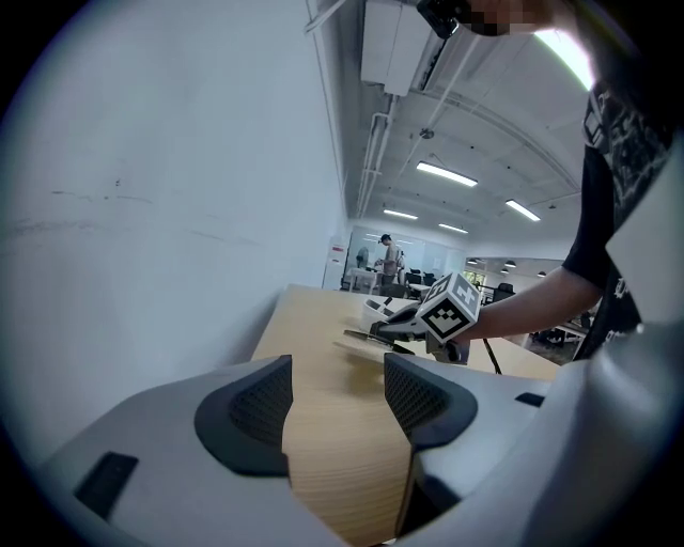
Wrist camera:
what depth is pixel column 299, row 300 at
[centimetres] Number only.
70.2
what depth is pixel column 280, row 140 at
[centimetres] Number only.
56.4
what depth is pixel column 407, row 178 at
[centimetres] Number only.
402.5
